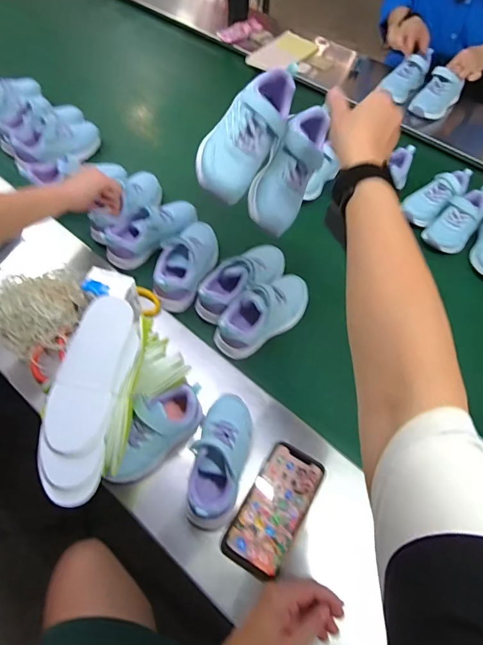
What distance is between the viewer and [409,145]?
0.86 metres

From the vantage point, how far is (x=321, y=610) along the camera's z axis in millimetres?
424

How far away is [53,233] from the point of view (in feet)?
2.57

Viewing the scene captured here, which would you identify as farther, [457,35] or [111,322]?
[457,35]

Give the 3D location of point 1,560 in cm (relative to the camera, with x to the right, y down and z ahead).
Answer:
(-63.6, 62.9, 105.6)

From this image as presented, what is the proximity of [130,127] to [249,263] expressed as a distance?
992mm

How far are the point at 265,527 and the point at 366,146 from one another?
441 millimetres

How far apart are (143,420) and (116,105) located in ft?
4.01

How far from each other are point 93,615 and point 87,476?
0.984 ft

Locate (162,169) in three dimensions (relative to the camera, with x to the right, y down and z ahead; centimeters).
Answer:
(-28.5, -55.1, 143.7)

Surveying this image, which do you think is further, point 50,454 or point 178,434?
point 178,434

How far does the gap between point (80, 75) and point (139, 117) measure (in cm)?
20.7

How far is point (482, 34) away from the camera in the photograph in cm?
105.5

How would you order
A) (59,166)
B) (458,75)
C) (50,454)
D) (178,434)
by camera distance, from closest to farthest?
(50,454)
(178,434)
(59,166)
(458,75)

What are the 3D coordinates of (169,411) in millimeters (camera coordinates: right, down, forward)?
(-100, 123, 553)

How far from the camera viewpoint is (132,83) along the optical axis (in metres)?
1.31

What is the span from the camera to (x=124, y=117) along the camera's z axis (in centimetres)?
135.5

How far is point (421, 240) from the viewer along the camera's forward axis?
2.651ft

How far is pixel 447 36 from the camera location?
1106 mm

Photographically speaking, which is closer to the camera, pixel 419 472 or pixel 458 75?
pixel 419 472

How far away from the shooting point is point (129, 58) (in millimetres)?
1279

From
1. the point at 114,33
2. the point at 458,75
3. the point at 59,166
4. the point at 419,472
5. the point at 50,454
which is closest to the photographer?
the point at 419,472

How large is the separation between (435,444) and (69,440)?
0.35 meters
